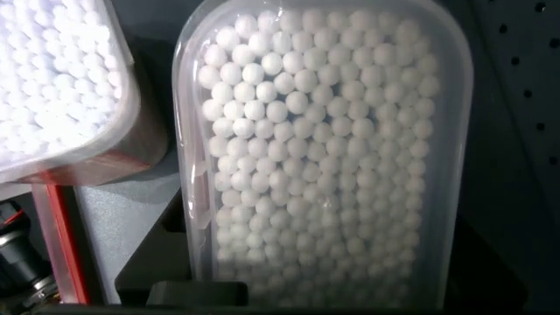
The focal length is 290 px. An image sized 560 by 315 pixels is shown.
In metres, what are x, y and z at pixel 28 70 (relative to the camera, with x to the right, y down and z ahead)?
(-0.071, -0.025, 0.086)

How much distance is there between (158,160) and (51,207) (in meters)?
0.059

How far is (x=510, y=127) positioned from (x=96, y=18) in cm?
25.0

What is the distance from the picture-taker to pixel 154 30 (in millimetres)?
184

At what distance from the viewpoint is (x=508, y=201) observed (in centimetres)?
20.0

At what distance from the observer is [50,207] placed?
15.4 cm

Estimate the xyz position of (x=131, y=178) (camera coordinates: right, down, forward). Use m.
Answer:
(-0.077, 0.011, 0.159)

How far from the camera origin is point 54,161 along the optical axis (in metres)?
0.085

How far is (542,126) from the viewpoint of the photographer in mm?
198

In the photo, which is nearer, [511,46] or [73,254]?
[73,254]

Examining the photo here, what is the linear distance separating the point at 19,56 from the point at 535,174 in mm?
281

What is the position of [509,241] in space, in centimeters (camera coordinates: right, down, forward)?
(16.1, 5.8, 19.8)

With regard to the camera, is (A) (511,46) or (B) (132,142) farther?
(A) (511,46)

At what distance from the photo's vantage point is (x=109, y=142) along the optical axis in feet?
0.293

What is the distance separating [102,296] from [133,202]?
5.0 cm

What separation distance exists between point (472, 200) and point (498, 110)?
0.067m

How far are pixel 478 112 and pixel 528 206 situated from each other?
73mm

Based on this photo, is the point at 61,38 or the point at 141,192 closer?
the point at 61,38

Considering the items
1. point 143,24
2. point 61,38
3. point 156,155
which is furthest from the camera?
point 143,24

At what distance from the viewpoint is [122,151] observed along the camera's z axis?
0.335 feet

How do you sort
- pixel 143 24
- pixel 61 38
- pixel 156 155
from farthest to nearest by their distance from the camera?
pixel 143 24, pixel 156 155, pixel 61 38

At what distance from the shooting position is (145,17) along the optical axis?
0.605ft

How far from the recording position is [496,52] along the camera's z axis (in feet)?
0.671
